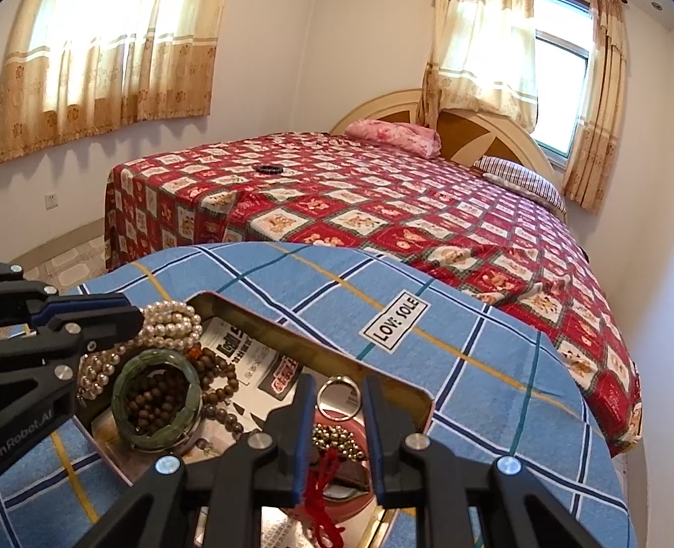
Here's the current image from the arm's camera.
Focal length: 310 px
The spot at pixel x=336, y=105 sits 92.7 in from the camera.
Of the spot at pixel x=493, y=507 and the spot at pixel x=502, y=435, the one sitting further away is the spot at pixel x=502, y=435.
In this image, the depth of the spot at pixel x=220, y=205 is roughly 23.1 in.
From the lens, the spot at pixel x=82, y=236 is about 56.6 in away.
